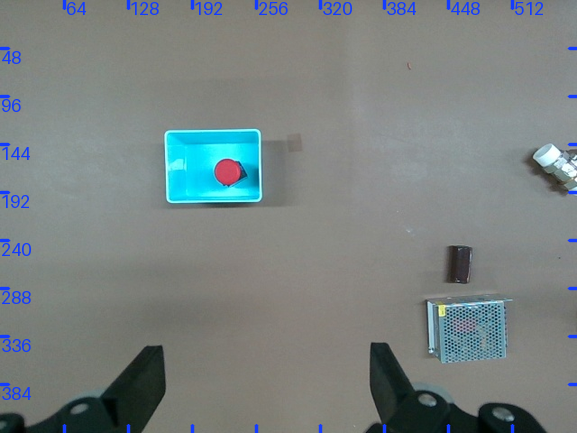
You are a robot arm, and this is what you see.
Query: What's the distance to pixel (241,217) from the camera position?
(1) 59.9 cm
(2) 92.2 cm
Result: 1
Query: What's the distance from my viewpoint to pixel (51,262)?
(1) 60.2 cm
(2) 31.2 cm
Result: 1
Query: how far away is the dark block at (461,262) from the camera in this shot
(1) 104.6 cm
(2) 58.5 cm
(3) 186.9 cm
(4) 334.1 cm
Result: 2
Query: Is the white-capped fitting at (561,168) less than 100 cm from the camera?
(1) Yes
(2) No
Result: 1
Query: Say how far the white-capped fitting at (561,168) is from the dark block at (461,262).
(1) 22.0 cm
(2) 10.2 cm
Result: 1
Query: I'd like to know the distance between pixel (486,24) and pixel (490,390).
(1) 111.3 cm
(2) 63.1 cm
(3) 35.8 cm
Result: 2
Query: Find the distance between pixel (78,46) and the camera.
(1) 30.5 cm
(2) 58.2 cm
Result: 2
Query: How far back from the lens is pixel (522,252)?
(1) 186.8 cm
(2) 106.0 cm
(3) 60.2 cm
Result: 3
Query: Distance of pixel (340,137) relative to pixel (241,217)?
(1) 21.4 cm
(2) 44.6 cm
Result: 1
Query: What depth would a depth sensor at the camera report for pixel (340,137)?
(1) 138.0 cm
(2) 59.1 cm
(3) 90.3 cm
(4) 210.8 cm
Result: 2
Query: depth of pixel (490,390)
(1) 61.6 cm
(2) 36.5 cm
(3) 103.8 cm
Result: 1
